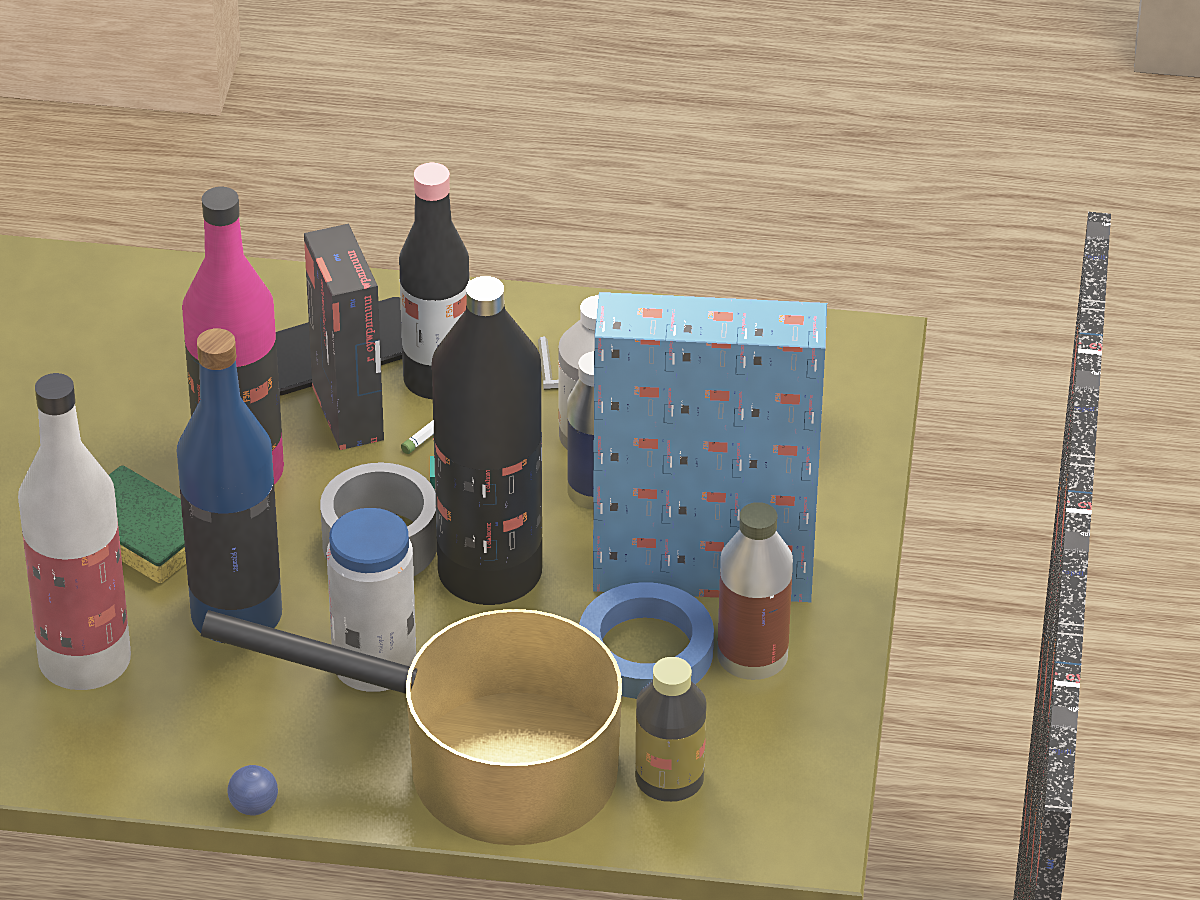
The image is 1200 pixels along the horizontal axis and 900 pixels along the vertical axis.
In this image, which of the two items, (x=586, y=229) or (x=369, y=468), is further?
(x=586, y=229)

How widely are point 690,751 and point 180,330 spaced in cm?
71.5

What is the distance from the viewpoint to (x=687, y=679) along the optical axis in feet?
10.896

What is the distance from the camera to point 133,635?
352.2 centimetres

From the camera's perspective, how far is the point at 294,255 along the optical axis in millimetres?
5087

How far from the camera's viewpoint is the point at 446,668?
11.227 ft

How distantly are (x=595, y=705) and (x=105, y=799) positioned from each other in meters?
0.399

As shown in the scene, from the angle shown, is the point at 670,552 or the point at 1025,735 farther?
the point at 1025,735

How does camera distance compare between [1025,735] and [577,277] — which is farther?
[577,277]

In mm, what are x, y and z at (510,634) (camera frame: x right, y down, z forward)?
(-72, 148, 3427)

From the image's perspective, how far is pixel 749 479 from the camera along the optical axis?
3.461m

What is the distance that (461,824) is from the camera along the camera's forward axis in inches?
132.11

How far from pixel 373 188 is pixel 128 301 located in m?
1.373

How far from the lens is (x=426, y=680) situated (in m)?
3.403

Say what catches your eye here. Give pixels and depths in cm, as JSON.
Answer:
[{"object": "bottle", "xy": [755, 597], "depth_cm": 342.3}, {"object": "ball", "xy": [252, 790], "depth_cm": 335.1}]

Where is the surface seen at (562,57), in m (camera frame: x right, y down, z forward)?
(-0.047, -0.494, 5.368)

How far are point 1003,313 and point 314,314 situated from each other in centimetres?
153.9

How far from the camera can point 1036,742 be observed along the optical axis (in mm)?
3845
